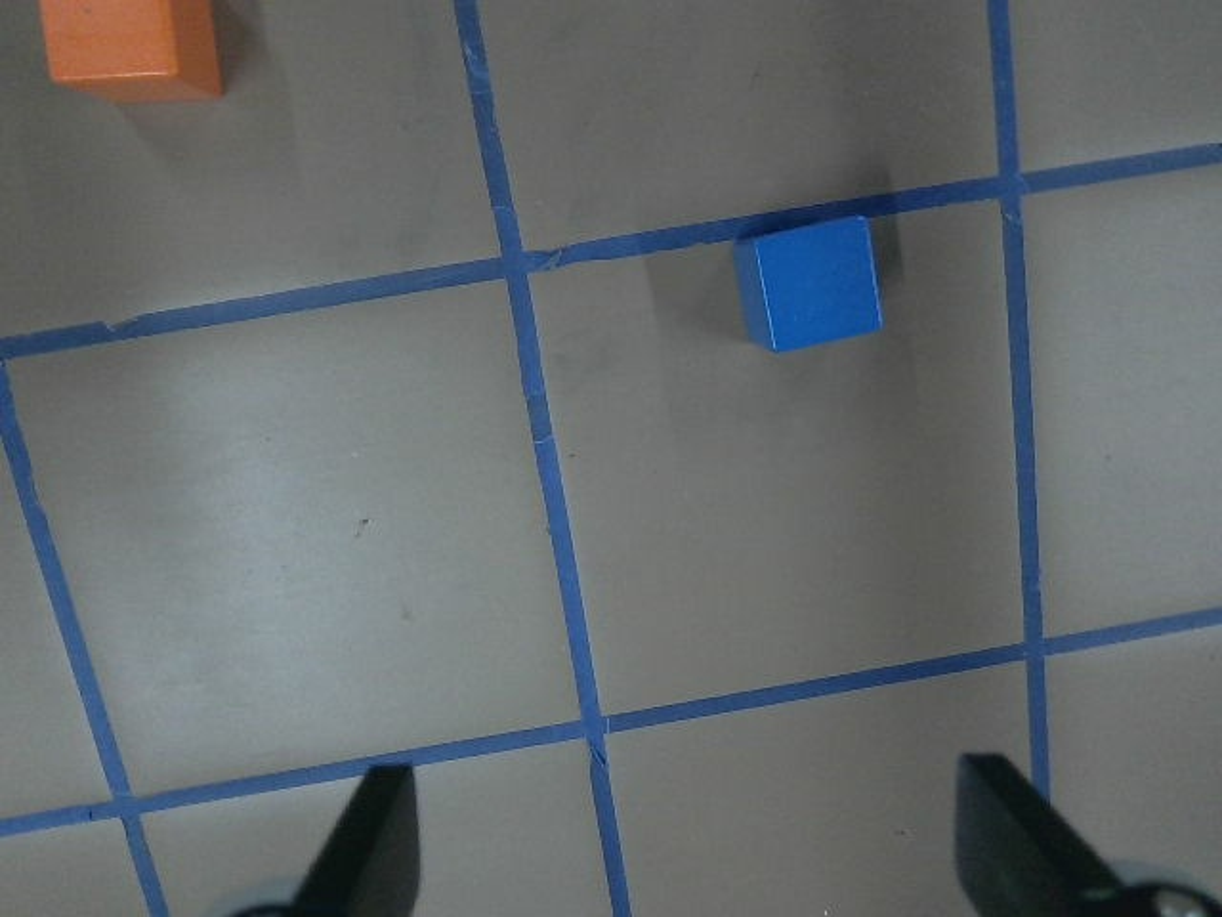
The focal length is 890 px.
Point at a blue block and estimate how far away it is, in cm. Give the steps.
Location: (808, 281)
Edges: (798, 230), (820, 342)
Size in pixels = √((820 − 798)² + (342 − 230)²) = 114 px
Physical size ≈ 4.8 cm
Distance from the camera = focal length × physical size ÷ size in pixels = 890 × 4.8 ÷ 114 = 37.5 cm
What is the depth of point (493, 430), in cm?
43.2
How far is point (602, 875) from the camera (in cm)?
48.7
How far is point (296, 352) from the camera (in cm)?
41.8
